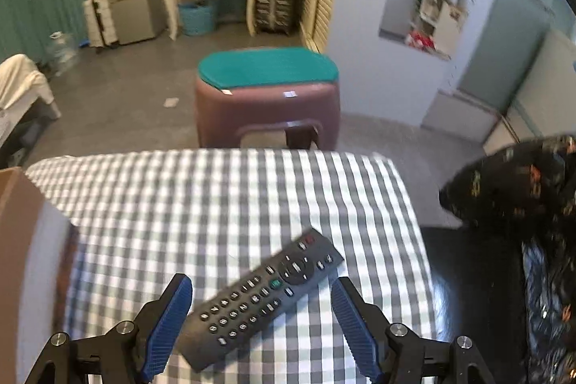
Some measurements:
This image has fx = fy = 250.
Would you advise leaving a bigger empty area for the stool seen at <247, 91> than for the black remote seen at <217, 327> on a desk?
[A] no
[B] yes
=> [B] yes
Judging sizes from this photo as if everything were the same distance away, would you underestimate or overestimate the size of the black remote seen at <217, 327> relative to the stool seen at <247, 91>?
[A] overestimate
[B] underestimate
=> [A] overestimate
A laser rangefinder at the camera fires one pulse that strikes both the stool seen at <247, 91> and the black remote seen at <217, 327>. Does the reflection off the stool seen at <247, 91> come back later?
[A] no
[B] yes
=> [B] yes
